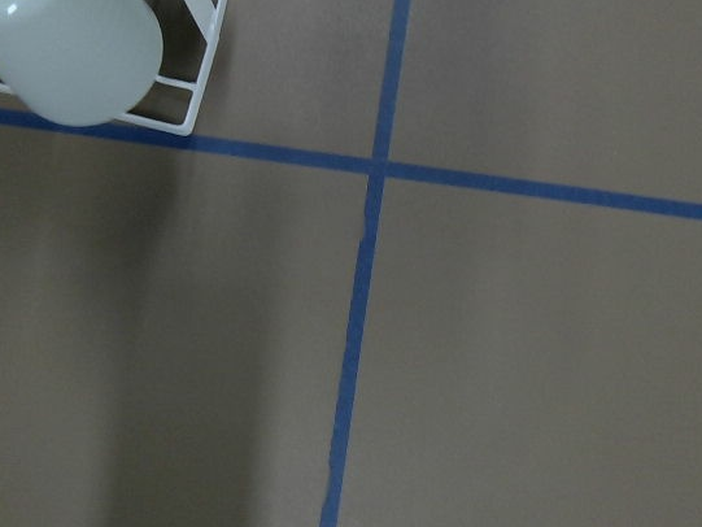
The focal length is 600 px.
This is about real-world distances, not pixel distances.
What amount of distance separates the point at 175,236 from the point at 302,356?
10.4 cm

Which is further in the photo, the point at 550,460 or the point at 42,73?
the point at 550,460

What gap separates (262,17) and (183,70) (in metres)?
0.059

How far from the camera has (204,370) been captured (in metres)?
0.355

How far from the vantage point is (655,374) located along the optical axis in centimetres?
36.3

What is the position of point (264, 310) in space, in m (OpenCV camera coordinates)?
(-0.052, 0.028, 0.358)

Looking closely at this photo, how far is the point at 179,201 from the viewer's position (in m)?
0.359

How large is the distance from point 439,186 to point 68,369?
0.246 metres

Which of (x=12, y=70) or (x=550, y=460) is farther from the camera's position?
(x=550, y=460)

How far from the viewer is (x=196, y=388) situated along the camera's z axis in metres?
0.355

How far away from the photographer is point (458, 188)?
36.4 cm

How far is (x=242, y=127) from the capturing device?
361 mm

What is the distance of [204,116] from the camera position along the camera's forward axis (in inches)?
14.21

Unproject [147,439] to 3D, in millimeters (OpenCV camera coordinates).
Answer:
(-119, 103, 353)

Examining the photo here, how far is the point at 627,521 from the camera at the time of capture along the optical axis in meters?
0.359

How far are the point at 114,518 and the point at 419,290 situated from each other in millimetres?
222

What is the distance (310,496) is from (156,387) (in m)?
0.111

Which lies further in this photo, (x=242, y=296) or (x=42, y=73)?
(x=242, y=296)

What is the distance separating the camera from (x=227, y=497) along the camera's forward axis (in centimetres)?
35.3

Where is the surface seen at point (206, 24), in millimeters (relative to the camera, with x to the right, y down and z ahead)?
(-84, -140, 346)

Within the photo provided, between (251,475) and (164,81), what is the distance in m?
0.237
